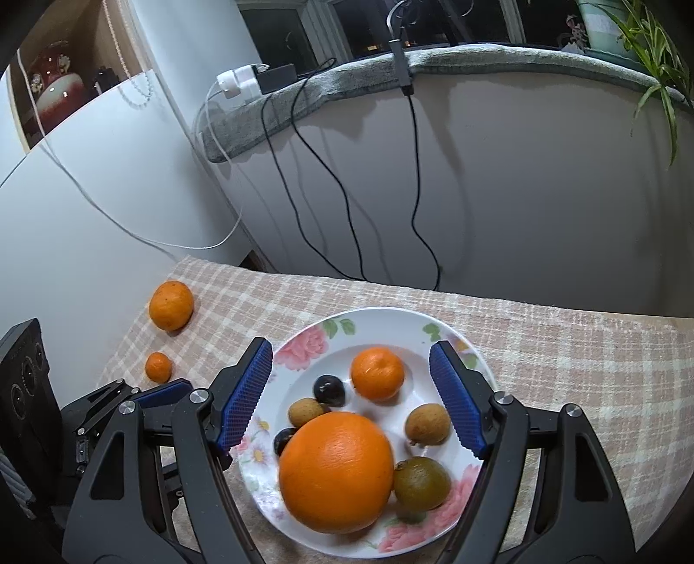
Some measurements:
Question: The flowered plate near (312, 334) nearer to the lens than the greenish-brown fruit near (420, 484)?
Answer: no

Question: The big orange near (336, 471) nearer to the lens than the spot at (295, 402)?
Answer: yes

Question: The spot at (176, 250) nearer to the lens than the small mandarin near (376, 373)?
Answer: no

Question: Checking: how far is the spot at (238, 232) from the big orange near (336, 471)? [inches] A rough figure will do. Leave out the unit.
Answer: 24

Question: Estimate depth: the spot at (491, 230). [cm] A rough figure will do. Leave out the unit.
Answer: 35

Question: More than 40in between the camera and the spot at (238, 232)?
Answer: no

